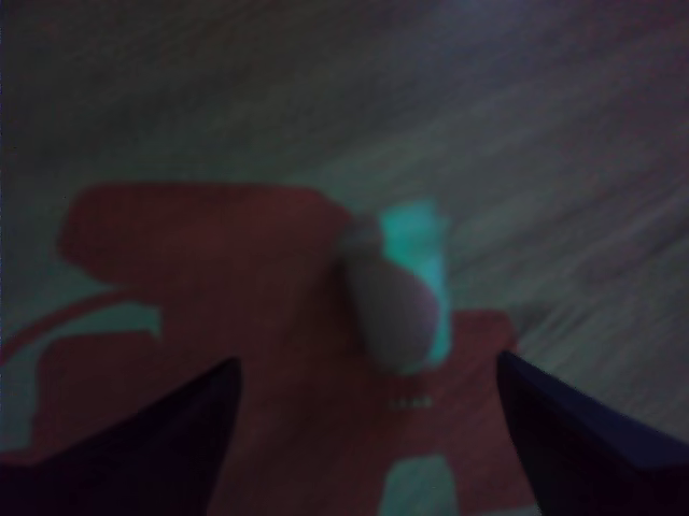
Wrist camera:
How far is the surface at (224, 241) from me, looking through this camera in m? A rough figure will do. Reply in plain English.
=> Estimated at 0.16 m.
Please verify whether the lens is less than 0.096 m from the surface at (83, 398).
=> no
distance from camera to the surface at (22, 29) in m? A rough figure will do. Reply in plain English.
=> 0.16 m from the camera.
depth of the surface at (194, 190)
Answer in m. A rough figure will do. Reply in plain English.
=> I'd say 0.16 m.
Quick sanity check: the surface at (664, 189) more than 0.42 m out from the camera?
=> no
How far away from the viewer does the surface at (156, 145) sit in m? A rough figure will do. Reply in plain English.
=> 0.16 m, roughly.
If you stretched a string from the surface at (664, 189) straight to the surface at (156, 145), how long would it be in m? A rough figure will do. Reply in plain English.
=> approx 0.19 m
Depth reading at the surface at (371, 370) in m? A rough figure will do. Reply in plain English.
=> It's about 0.16 m away.
